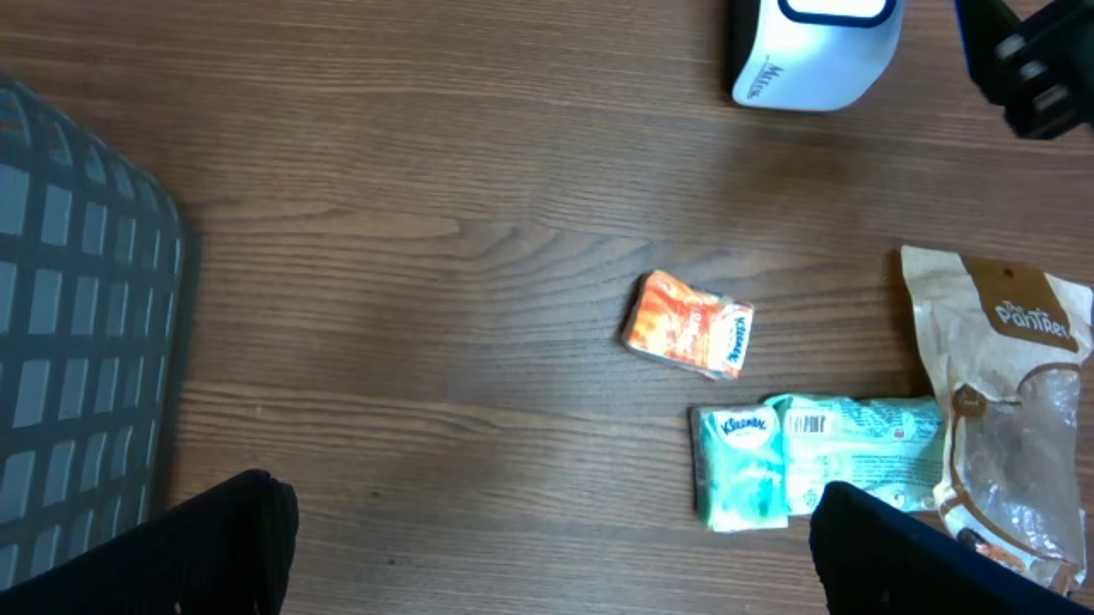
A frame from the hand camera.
What length does the orange box located at 689,327 have in m? Number only.
0.075
Do you know how wide the orange box located at 689,327 is in m? Number only.
0.049
What depth does the camera see the brown pouch located at 1000,315 at in m? Number only.
0.356
So how far is the barcode label located at 807,424 from the brown pouch located at 1000,315 in m? Number only.
0.145
